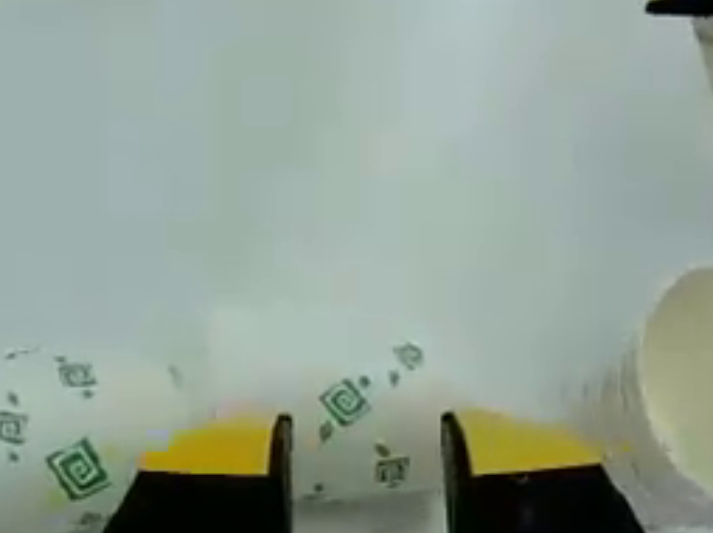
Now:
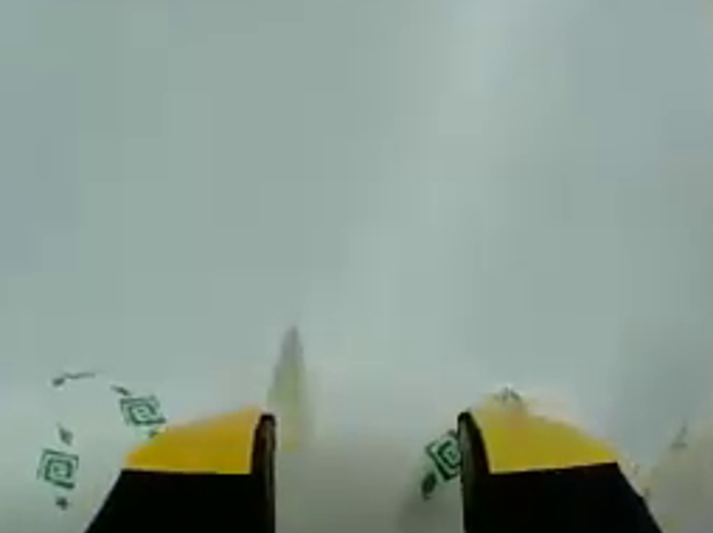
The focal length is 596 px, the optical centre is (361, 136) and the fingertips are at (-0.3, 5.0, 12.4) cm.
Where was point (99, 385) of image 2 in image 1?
[43, 356]
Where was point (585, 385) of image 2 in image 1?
[518, 342]
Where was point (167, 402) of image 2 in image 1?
[97, 365]
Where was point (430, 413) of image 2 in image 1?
[336, 368]
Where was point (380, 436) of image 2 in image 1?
[277, 386]
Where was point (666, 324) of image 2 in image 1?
[600, 277]
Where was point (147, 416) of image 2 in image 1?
[81, 379]
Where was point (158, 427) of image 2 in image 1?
[90, 389]
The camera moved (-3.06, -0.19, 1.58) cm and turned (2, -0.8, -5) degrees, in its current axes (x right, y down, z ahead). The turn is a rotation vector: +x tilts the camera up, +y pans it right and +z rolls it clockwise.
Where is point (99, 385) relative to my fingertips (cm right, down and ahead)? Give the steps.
In image 1: (43, 356)
Lens distortion: too large to triangulate
Depth by eye: about 13.7 cm
Right of the camera: about -6.9 cm
Down from the camera: about 6.6 cm
From the fingertips = (right, down, depth) - fingertips = (-6.9, 6.6, 13.7) - (-0.3, 5.0, 12.4) = (-6.6, 1.6, 1.3) cm
If I closed now, would that point be between the fingertips? no
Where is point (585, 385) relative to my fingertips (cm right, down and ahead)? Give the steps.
In image 1: (518, 342)
Lens distortion: too large to triangulate
Depth by eye: about 21.7 cm
Right of the camera: about 9.2 cm
Down from the camera: about 10.2 cm
From the fingertips = (right, down, depth) - fingertips = (9.2, 10.2, 21.7) - (-0.3, 5.0, 12.4) = (9.5, 5.2, 9.3) cm
If I closed now, would that point be between the fingertips? no
